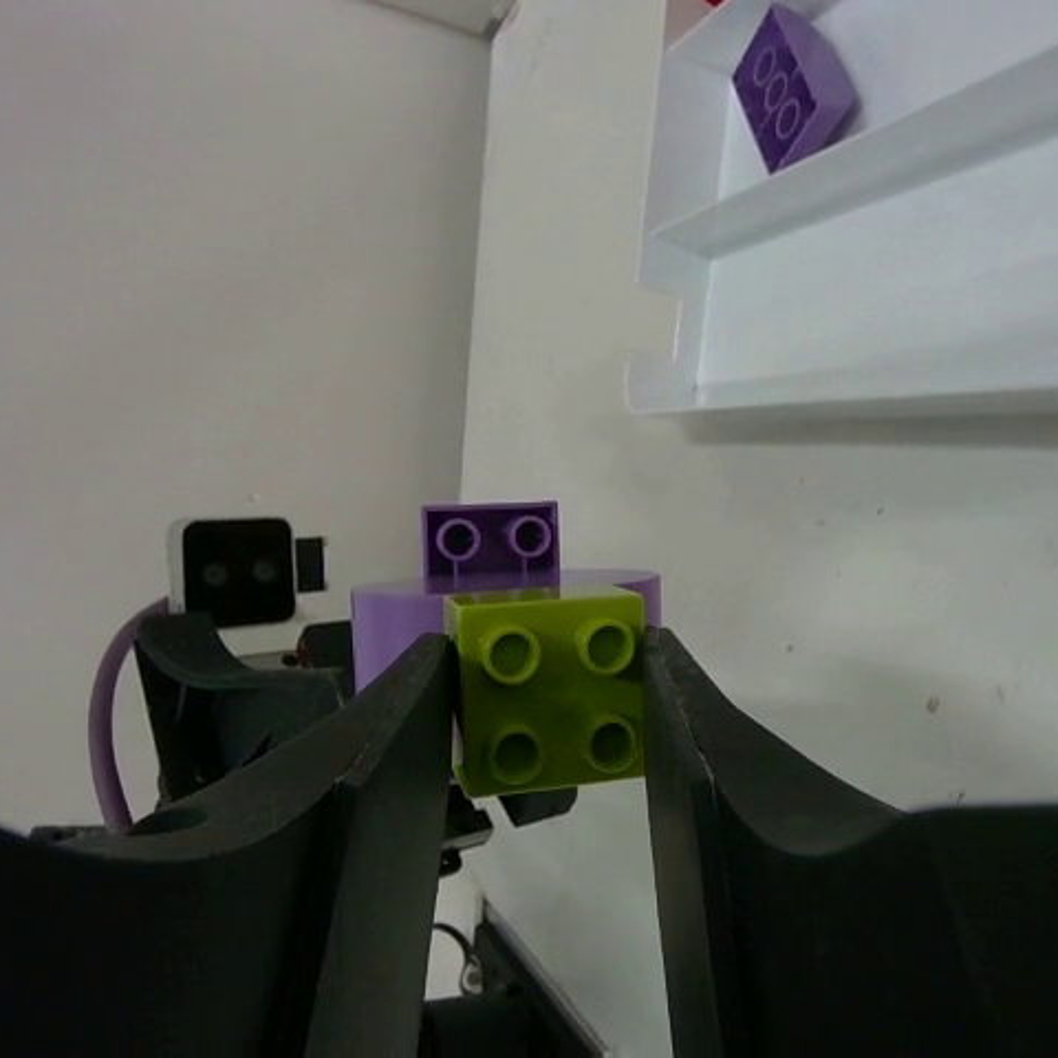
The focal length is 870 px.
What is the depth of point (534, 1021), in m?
0.50
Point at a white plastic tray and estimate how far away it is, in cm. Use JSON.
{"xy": [1041, 230], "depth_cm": 23.2}
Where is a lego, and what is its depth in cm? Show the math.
Pixel: (794, 89)
Edges: (741, 105), (836, 58)
Size in pixels = sqrt((836 - 741)^2 + (105 - 58)^2) = 106 px
True size ≈ 3.8 cm
Depth = focal length * true size / size in pixels = 870 * 3.8 / 106 = 31.2 cm
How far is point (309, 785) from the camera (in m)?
0.08
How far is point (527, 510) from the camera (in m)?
0.18
